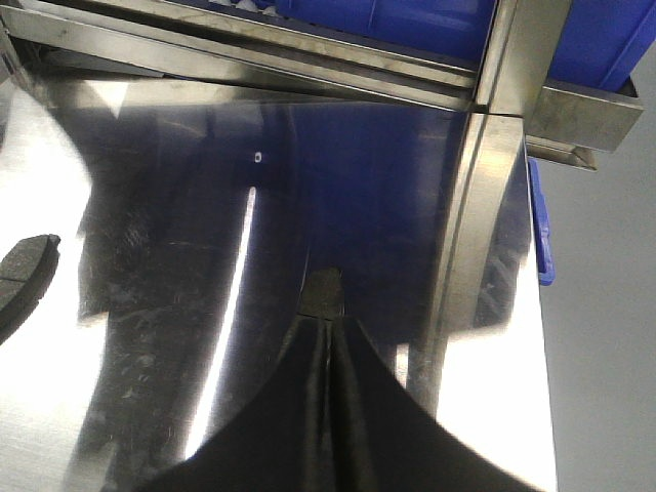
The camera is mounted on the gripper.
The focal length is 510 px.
Would you say the spot at pixel <565, 320> or the spot at pixel <179, 312> is farther from the camera?
=> The spot at pixel <565, 320>
Is the distance from the camera to the spot at pixel <197, 420> smaller than the distance from the camera to the spot at pixel <192, 279>? True or false?
=> True
